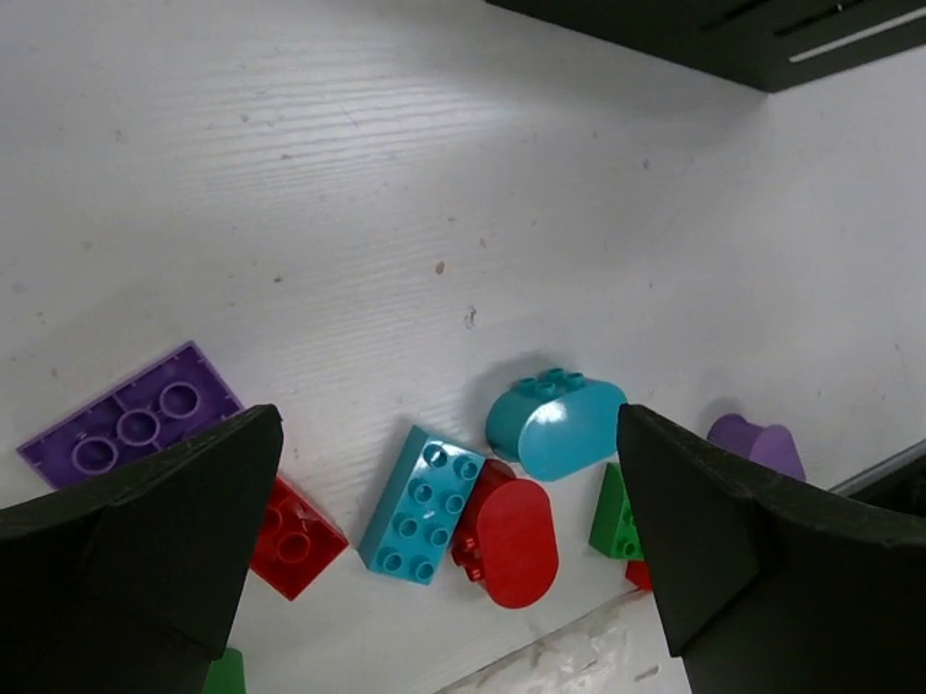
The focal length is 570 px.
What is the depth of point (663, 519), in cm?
11.7
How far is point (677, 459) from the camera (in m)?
0.107
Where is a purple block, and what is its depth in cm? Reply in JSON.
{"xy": [770, 447], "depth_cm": 32.1}
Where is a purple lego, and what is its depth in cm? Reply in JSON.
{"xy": [171, 401], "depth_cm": 20.0}
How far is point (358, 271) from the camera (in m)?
0.242
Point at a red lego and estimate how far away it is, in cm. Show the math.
Pixel: (297, 542)
Edge pixels: (256, 573), (313, 509)
Size in pixels = √((313 − 256)² + (573 − 509)²) = 86 px
True size ≈ 3.2 cm
Distance from the camera = focal length × true size / size in pixels = 570 × 3.2 / 86 = 21.2 cm
